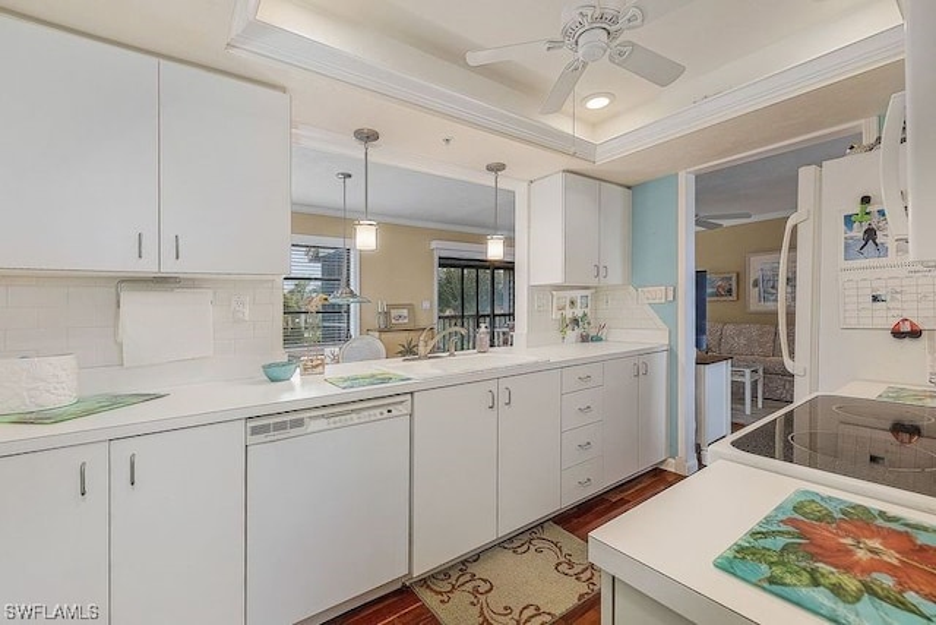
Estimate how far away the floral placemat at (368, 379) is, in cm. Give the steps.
Edges: (330, 384), (408, 376)
Actual span ≈ 34.9 cm
Apparent span = √((408 - 330)² + (384 - 376)²) = 78 px
Focal length ≈ 420 px
Depth = focal length × actual span / apparent span = 420 × 34.9 / 78 = 187.9 cm
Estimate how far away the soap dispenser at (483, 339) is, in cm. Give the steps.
Edges: (483, 322), (483, 352)
Actual span ≈ 20.5 cm
Apparent span = 352 - 322 = 30 px
Depth = focal length × actual span / apparent span = 420 × 20.5 / 30 = 287.0 cm
